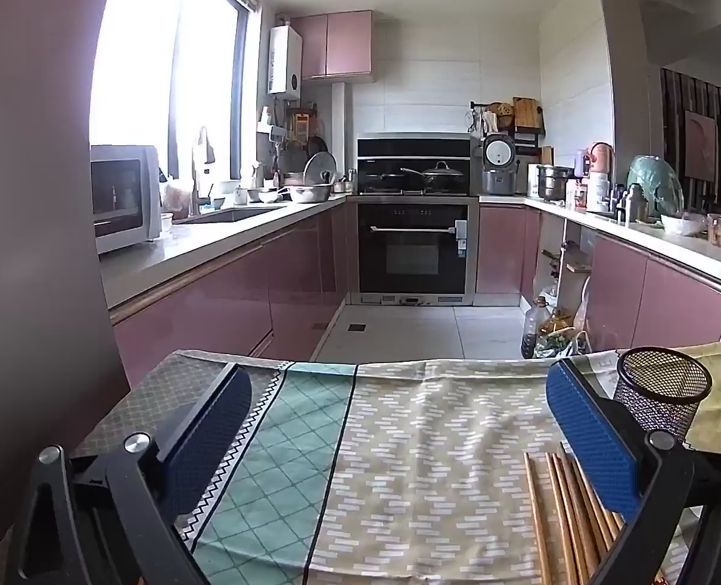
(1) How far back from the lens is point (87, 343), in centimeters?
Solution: About 37.9 cm
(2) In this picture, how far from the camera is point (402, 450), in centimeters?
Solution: About 31.1 cm
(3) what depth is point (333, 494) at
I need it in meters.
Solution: About 0.263 m
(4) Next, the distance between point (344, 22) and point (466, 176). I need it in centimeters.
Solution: About 159.2 cm
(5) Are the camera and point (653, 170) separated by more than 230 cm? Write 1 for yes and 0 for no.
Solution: 0
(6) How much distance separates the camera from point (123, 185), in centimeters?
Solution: About 71.8 cm
